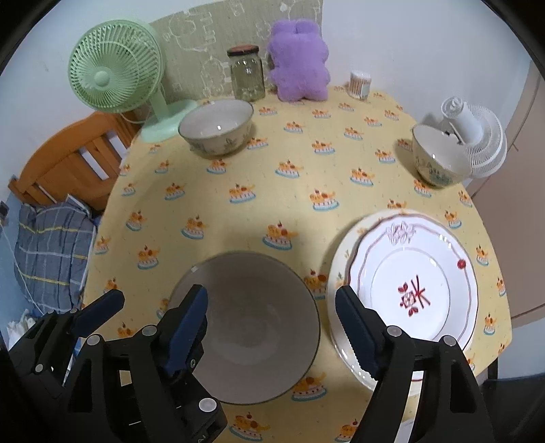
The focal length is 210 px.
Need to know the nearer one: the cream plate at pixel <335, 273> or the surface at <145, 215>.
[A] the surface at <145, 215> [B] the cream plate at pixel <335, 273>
B
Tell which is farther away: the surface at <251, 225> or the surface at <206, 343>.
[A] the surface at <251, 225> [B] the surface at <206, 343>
A
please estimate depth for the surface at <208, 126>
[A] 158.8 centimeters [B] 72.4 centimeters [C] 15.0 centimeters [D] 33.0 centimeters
D
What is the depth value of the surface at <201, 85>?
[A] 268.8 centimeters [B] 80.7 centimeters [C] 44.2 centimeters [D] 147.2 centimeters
C
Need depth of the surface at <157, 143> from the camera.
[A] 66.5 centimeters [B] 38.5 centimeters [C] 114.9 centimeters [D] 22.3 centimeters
B
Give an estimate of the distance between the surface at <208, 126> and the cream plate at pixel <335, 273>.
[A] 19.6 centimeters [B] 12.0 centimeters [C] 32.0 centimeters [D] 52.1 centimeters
C
